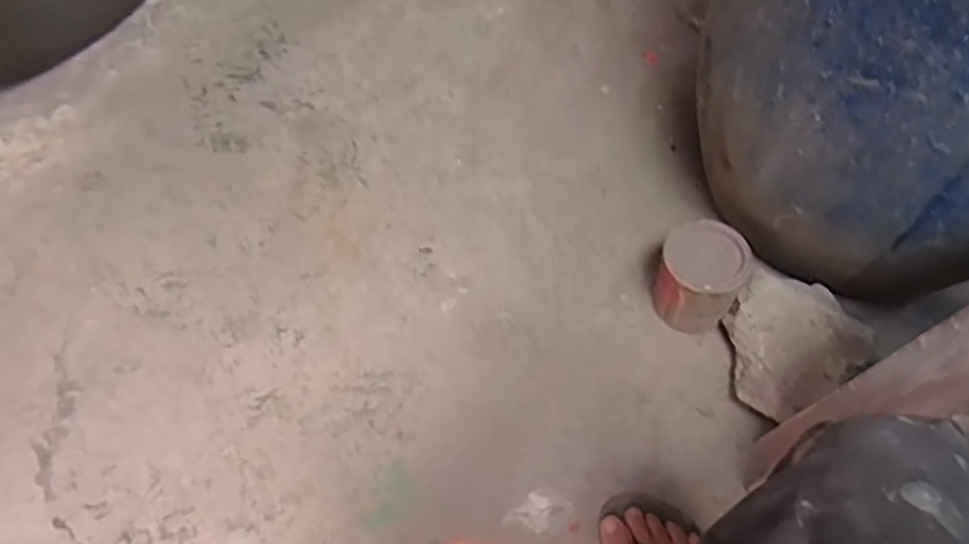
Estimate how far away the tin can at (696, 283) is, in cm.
88.5
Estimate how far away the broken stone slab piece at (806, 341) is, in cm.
84.2
